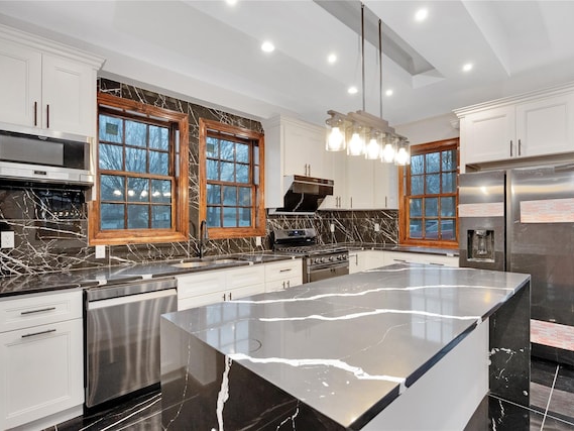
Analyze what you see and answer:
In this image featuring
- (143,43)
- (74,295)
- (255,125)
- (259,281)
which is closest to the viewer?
(74,295)

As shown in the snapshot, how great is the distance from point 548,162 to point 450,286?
232 centimetres

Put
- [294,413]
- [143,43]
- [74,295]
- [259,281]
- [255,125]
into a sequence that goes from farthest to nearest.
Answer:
[255,125], [259,281], [143,43], [74,295], [294,413]

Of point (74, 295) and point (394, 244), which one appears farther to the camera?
point (394, 244)

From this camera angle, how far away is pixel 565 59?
2867mm

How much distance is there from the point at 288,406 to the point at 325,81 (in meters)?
3.15

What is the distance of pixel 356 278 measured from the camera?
217 centimetres

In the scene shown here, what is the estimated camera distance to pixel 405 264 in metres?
2.71

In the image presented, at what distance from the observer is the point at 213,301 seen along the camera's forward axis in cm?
278

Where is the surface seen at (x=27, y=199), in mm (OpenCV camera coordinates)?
(-1941, -121, 2378)

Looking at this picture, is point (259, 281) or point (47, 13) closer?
point (47, 13)

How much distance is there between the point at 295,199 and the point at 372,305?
2.63 m

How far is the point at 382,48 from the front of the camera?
9.08ft

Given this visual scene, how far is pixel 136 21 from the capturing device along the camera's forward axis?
7.47 ft

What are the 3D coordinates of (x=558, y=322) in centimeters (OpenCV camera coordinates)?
(240, 94, 291)

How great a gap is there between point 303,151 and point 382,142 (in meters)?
2.04

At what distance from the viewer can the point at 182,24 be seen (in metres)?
2.32

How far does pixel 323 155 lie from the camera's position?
14.3 ft

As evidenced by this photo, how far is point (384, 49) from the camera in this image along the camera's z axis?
9.18ft

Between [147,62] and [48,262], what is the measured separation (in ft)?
6.11

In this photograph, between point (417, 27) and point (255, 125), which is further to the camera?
point (255, 125)

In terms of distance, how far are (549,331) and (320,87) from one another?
317 centimetres

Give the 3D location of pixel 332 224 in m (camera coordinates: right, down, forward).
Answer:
(0.71, 0.14, 5.08)
